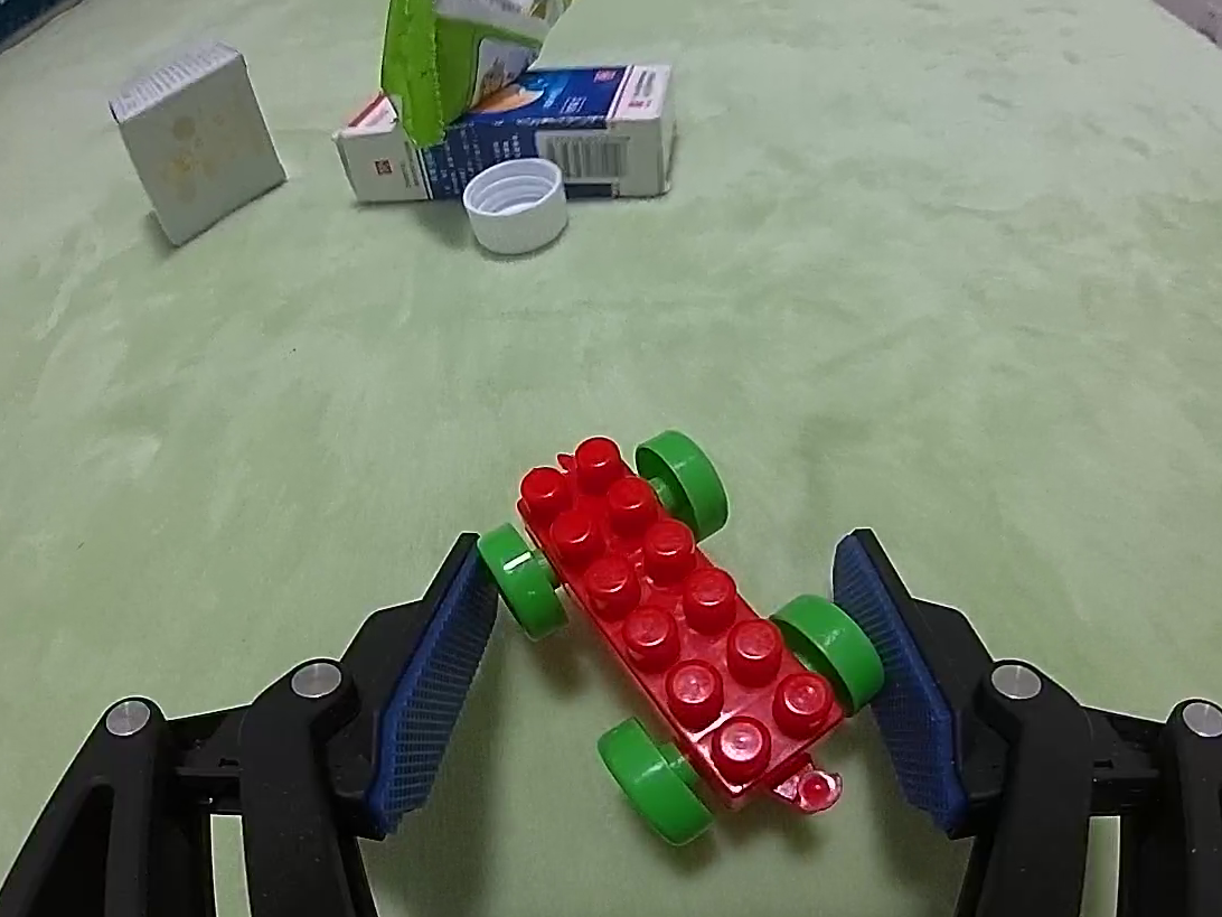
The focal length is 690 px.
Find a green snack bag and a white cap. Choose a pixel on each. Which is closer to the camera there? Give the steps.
Green snack bag: at (431, 24), depth ~ 18.2 cm
White cap: at (517, 205), depth ~ 21.4 cm
Compare the depths: 18.2 < 21.4
Closer: green snack bag
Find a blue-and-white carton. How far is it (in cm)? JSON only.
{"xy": [554, 136], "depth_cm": 21.1}
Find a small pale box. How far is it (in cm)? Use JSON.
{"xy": [201, 158], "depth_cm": 22.1}
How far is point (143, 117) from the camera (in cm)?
19.2
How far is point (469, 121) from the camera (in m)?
0.21
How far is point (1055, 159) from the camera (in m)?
0.24
